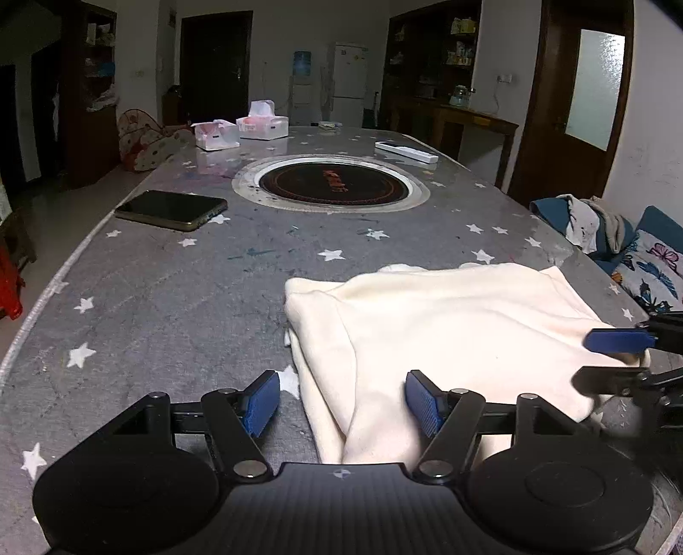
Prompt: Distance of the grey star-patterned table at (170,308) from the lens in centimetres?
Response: In camera coordinates, the grey star-patterned table at (170,308) has a depth of 21.6 cm.

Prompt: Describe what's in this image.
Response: A gripper is over a grey star-patterned table holding a folded cream cloth item, a dark phone, tissue packs and a round black inset panel, with a living area behind.

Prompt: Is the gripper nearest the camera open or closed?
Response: Open, jaws apart.

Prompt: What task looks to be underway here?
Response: It looks like folding or handling a piece of cloth on a table.

